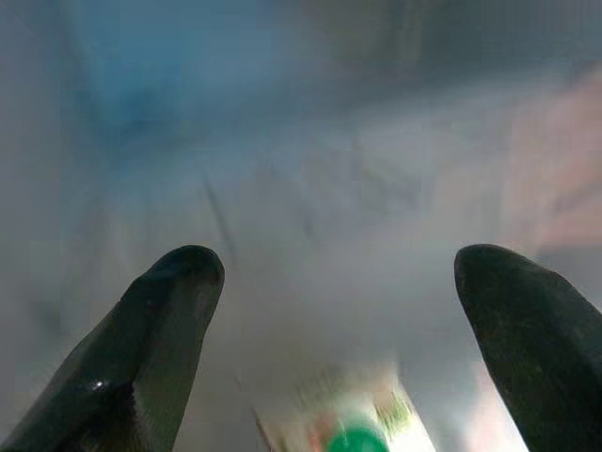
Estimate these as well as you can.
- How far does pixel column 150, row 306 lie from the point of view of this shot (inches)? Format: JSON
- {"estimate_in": 2.7}
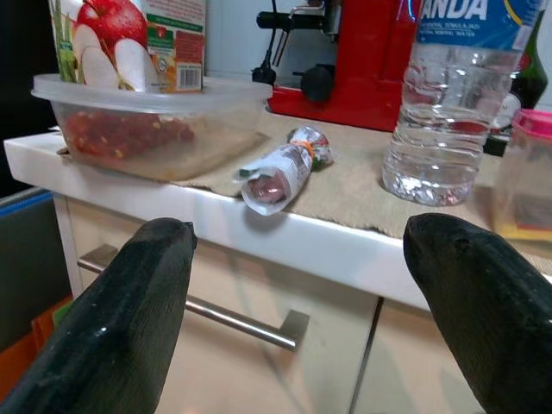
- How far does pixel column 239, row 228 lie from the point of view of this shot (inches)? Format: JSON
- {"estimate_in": 8.5}
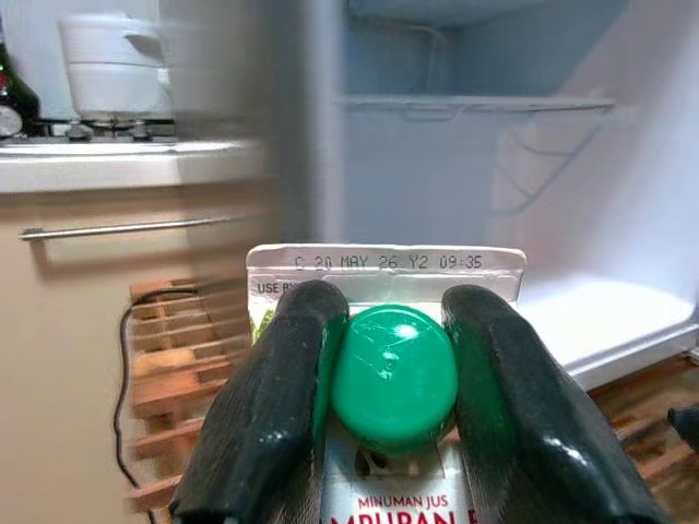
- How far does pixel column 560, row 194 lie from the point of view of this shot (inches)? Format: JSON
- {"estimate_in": 20.1}
